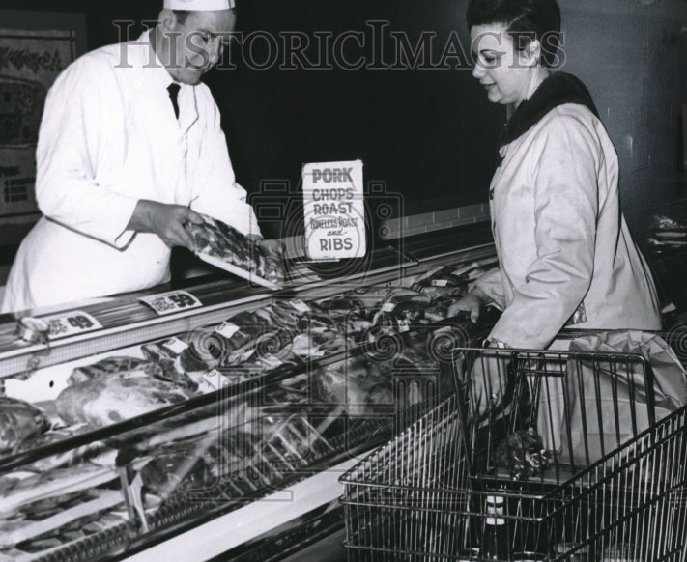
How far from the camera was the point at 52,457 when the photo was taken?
2394 mm

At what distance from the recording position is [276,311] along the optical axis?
320cm

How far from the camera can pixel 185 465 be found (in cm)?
267

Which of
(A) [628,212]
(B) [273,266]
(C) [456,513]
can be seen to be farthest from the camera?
(A) [628,212]

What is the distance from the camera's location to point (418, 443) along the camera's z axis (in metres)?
2.81

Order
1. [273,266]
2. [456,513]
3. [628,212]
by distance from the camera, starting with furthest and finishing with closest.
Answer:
[628,212], [273,266], [456,513]

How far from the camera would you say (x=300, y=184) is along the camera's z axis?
3430 millimetres

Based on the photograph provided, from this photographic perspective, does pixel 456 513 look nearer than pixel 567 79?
Yes

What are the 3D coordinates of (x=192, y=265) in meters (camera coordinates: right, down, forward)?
(-0.47, -0.05, 3.15)

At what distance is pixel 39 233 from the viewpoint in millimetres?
2735

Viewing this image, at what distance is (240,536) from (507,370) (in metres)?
0.87

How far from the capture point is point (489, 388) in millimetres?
2645

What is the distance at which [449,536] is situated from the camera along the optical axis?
267 centimetres

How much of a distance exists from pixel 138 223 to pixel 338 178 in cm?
82

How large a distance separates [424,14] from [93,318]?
5.80 feet

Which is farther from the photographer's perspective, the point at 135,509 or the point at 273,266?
the point at 273,266

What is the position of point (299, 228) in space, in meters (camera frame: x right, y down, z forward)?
(-0.15, -0.18, 3.43)

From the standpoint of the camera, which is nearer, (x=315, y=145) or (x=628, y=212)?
(x=315, y=145)

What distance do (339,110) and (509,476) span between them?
1.48 m

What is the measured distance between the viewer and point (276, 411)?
3011 millimetres

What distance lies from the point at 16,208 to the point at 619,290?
5.88 feet

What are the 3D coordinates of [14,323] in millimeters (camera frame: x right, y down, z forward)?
(-859, 112, 2636)

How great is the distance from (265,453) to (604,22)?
2.33 metres
